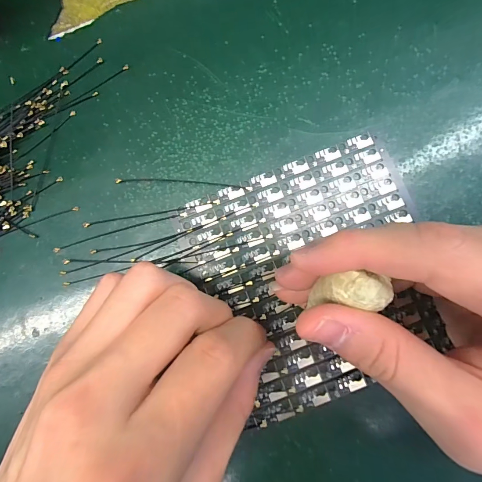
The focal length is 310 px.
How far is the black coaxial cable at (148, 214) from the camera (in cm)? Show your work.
Opposite edges: (83, 226), (211, 203)
Physical size ≈ 7.4 cm
Size in the image = √((211 − 83)² + (226 − 203)²) = 130 px
Distance = focal length × physical size / size in the image = 310 × 7.4 / 130 = 17.6 cm
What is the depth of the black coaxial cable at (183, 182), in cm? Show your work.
Opposite edges: (115, 179), (245, 186)
Physical size ≈ 7.5 cm
Size in the image = √((245 − 115)² + (186 − 179)²) = 130 px
Distance = focal length × physical size / size in the image = 310 × 7.5 / 130 = 17.9 cm
